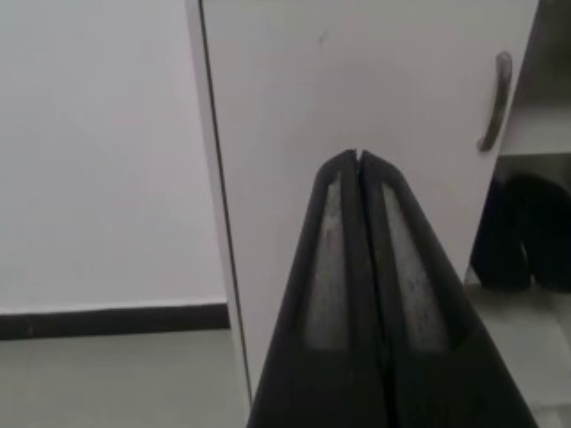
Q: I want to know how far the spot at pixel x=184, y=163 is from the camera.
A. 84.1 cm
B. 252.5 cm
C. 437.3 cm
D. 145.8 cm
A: A
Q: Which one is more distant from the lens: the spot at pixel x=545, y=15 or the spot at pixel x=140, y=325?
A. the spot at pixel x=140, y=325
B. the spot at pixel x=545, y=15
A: A
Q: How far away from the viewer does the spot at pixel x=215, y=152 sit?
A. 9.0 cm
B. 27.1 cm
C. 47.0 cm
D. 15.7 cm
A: C
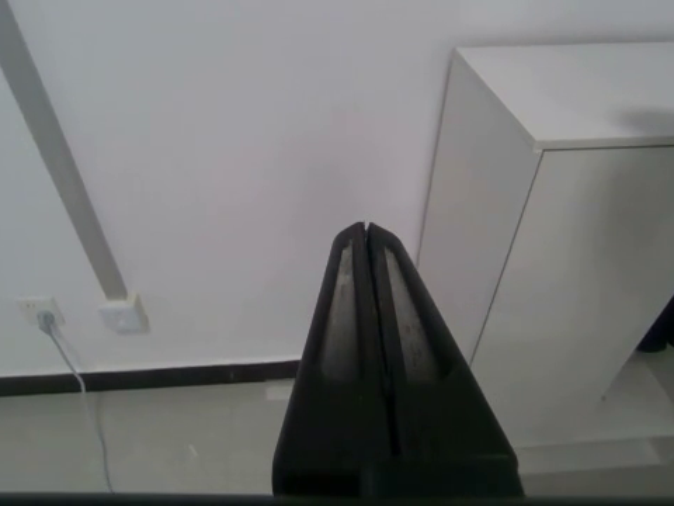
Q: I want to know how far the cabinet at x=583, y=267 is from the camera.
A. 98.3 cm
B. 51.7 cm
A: B
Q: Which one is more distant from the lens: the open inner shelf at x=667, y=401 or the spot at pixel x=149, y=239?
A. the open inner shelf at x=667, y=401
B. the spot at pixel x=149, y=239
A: A
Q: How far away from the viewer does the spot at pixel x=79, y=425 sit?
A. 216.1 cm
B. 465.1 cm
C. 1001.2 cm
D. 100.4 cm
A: D
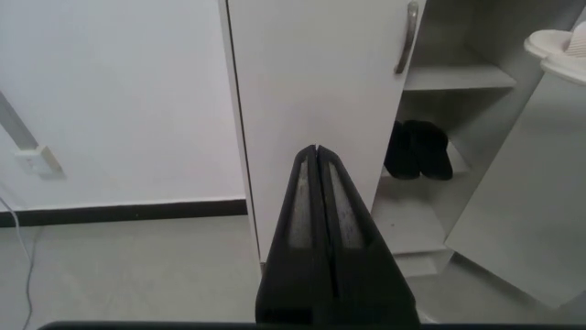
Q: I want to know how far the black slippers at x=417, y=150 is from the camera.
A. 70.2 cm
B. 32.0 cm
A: A
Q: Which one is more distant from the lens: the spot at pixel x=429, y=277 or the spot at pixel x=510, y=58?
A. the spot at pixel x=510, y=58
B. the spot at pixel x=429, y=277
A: B
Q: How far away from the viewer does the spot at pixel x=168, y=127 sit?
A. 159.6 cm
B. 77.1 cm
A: B
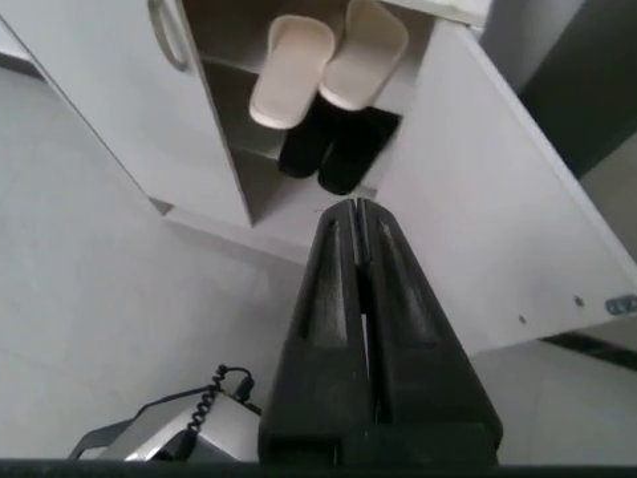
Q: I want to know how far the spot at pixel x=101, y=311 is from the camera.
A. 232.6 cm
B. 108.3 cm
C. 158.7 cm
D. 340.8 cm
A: B
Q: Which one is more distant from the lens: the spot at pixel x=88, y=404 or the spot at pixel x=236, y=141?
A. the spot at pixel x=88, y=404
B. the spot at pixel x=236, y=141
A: A
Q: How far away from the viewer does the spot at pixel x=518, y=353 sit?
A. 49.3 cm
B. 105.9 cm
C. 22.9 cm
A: B
